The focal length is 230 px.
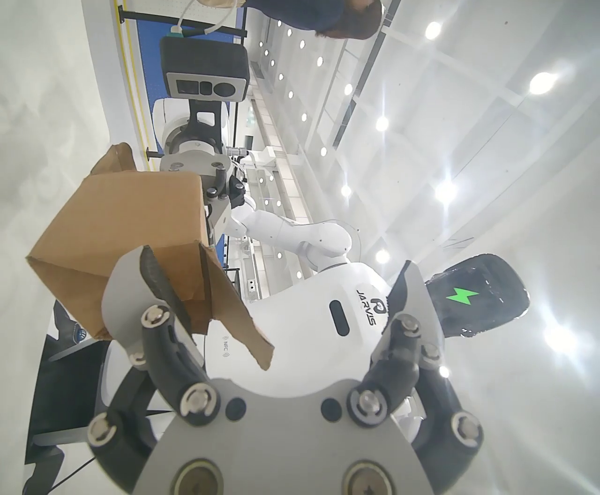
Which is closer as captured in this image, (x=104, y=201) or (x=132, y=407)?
(x=132, y=407)

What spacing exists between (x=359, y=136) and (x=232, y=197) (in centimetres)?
542.3

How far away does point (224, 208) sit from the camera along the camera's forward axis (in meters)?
0.20

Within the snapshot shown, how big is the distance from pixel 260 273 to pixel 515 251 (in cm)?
481.6

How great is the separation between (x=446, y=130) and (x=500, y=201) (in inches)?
54.38

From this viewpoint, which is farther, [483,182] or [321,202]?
[321,202]

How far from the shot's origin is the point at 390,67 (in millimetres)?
3931

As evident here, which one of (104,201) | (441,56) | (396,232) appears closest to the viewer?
(104,201)

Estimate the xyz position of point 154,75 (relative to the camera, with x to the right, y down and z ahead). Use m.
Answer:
(-1.441, -1.923, 2.312)

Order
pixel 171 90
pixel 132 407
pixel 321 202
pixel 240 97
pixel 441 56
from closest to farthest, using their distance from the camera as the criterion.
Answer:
pixel 132 407 < pixel 171 90 < pixel 240 97 < pixel 441 56 < pixel 321 202

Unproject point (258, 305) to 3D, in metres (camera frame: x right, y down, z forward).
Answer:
(-0.063, 0.120, 0.503)

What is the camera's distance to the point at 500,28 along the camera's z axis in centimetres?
250.5

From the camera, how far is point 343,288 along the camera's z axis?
451 millimetres

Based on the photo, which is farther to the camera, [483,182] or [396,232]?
[396,232]

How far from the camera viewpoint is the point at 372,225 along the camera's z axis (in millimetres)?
4855

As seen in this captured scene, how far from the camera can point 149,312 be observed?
7.8cm

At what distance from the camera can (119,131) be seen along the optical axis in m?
2.09

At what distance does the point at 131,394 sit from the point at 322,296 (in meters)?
0.42

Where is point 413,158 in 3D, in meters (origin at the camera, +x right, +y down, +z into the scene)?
(2.248, -1.660, 3.901)

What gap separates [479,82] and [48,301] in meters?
4.72

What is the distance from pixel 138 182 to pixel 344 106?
19.268 feet

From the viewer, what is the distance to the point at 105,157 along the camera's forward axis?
0.18m

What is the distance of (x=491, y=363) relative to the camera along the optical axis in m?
3.18
